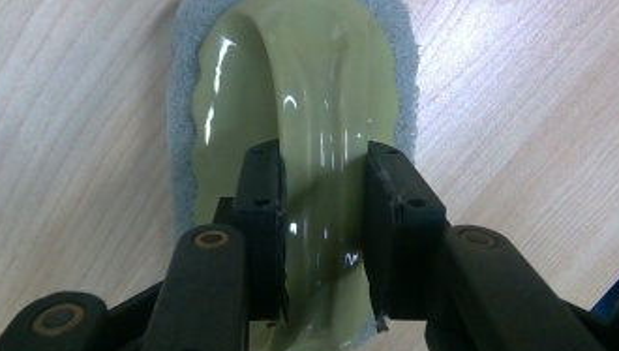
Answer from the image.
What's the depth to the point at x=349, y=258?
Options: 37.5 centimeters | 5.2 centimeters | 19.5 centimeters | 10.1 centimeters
10.1 centimeters
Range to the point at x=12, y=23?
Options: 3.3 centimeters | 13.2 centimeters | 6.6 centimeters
13.2 centimeters
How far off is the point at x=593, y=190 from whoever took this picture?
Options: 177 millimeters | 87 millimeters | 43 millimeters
177 millimeters
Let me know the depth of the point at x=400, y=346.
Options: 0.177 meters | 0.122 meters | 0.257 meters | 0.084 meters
0.177 meters
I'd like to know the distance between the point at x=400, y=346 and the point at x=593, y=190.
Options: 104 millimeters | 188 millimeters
104 millimeters
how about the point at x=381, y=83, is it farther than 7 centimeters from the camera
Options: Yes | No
Yes
